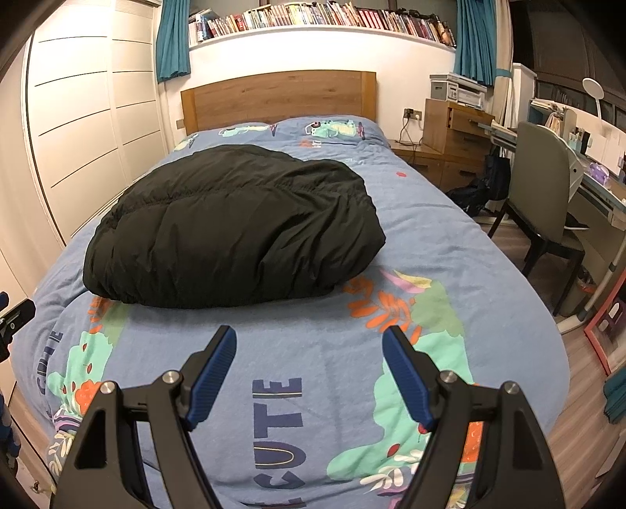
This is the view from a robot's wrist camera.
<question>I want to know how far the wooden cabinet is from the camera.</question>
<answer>Roughly 1.313 m.</answer>
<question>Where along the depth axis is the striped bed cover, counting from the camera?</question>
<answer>This photo doesn't show any striped bed cover.</answer>
